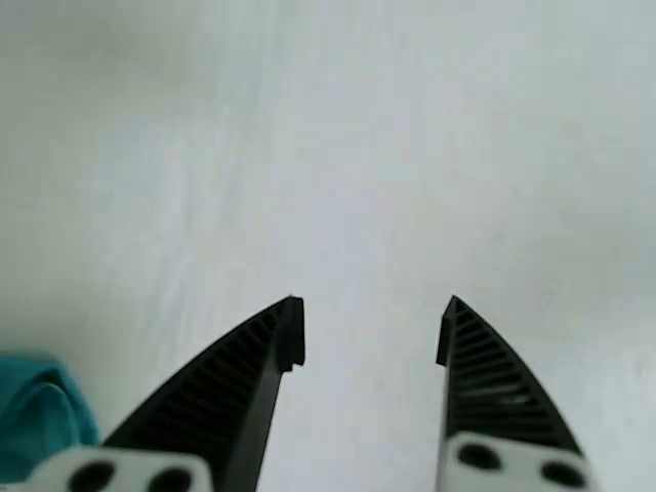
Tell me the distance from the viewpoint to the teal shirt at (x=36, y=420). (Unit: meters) 0.246 meters
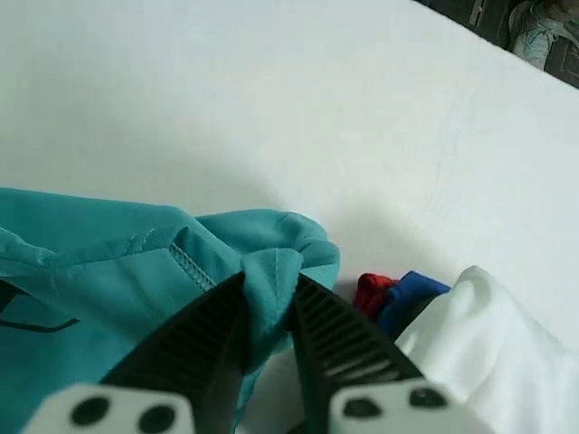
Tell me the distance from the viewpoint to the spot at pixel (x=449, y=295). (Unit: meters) 0.205 meters
